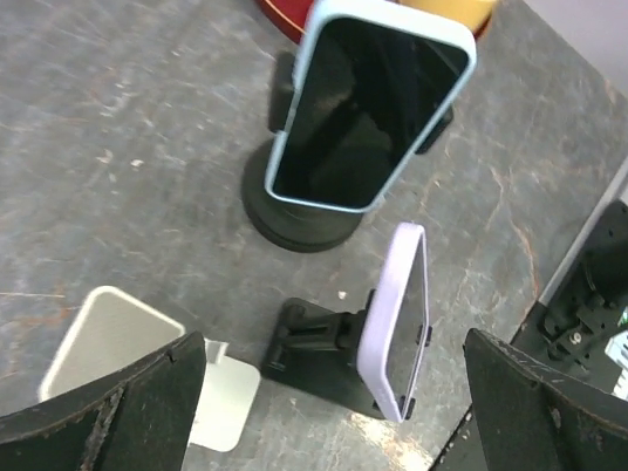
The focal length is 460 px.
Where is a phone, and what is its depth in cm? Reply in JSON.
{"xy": [383, 67], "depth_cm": 20.2}
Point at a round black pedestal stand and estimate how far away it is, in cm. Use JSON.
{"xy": [305, 229], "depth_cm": 38.9}
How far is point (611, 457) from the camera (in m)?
0.068
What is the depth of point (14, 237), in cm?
33.6
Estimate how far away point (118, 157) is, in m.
0.374
